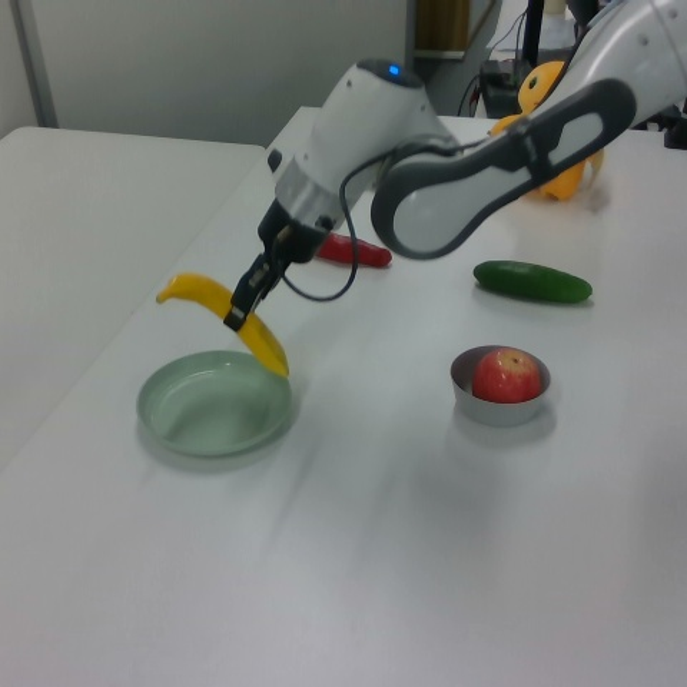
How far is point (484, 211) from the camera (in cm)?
84.4
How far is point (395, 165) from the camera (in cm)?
88.3
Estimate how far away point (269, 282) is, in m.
1.027
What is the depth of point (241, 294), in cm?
100.8
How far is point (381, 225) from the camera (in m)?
0.870
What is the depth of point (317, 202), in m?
0.939
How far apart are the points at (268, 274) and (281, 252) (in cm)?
3.0
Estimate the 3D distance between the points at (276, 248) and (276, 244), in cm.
0.5
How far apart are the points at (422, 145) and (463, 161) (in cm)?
7.3
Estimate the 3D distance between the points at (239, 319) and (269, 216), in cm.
14.1
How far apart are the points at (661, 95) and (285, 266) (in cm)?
43.5
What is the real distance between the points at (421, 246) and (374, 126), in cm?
13.5
